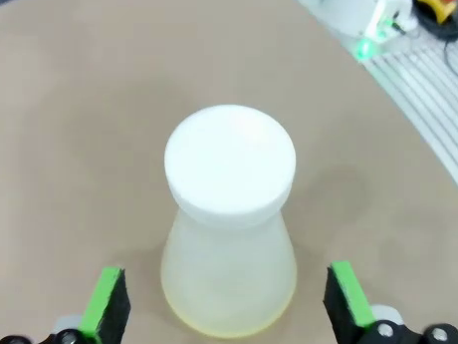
is the small white round cap at (x=230, y=156) thinner than 30 millimetres across
(Y/N)
N
